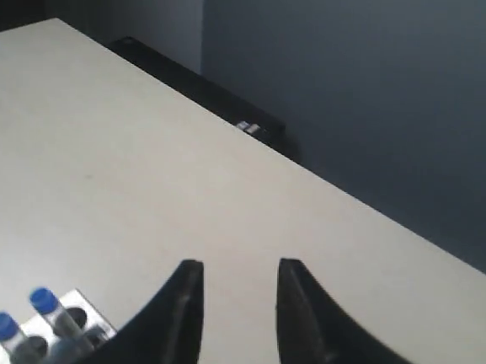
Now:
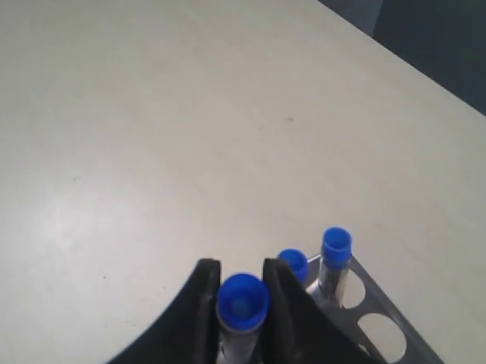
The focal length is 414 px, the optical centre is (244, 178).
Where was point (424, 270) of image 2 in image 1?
hidden
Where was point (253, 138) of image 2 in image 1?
[55, 203]
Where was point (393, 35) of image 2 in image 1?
[215, 65]
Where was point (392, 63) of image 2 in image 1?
[184, 107]
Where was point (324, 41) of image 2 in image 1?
[124, 96]
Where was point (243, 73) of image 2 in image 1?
[45, 142]
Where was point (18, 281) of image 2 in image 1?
out of view
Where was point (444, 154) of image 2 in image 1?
[223, 180]
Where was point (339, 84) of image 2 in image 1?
[137, 135]
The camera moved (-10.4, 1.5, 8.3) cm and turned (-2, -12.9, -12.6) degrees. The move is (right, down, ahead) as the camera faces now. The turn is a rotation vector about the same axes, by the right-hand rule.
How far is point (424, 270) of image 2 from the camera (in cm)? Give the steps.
Match in image 1: hidden, so can't triangulate
Depth by eye ~ 30.6 cm
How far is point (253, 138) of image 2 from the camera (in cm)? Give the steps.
Match in image 1: (55, 203)
Lens distortion: small
Without the rotation = (55, 203) rotated by (2, 12.9, 12.6) degrees = (159, 158)
Disparity in x = 159 - 253 = -94 px
Pixels from centre = 159 - 244 = -85 px
Depth = (focal length * move right - pixels from centre * move ahead) / disparity = (414 * (-10.4) - (-85) * 8.3) / (-94) = (-4305.6 - (-705.5)) / (-94) = -3600.1 / (-94) = 38.3 cm
